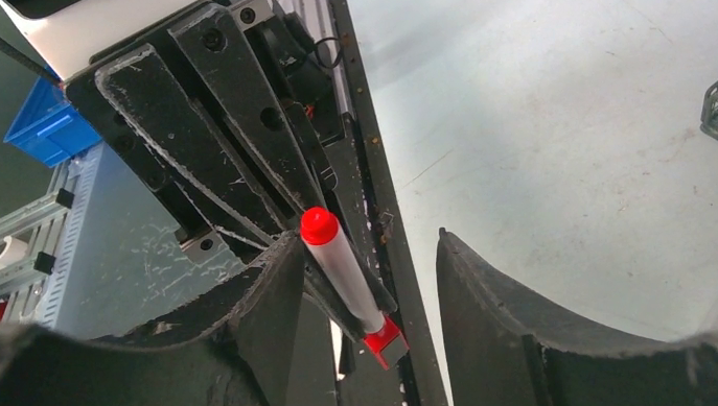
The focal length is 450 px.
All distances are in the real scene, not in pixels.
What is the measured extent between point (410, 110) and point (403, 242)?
0.17 meters

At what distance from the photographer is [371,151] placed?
532 mm

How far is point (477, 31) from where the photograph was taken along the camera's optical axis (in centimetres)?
55.0

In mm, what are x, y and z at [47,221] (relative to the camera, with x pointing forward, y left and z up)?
(760, 515, -31)

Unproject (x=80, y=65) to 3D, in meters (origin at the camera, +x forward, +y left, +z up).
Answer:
(0.154, 0.095, 0.047)

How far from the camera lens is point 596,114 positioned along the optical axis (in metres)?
0.42

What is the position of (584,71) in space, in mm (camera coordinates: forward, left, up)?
(452, -234, 136)

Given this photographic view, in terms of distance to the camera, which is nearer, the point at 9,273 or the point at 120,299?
the point at 120,299

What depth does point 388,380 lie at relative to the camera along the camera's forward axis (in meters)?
0.39

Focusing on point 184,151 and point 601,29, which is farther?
point 601,29

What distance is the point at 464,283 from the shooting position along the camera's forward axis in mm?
104

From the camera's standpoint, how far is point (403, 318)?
41.1 centimetres

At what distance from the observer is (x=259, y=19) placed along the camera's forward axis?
171mm

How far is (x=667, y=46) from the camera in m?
0.42

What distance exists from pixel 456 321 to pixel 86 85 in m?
0.14

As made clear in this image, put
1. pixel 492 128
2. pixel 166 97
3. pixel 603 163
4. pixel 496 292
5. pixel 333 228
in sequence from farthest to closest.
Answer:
pixel 492 128
pixel 603 163
pixel 166 97
pixel 333 228
pixel 496 292

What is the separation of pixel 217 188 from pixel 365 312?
6.6 centimetres

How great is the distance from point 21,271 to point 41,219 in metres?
0.12

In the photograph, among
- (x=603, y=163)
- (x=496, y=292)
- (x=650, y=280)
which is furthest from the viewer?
(x=603, y=163)

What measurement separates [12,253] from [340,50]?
62.5 cm

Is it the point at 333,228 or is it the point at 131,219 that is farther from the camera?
the point at 131,219

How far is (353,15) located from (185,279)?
0.45 meters

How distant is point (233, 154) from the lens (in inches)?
6.27
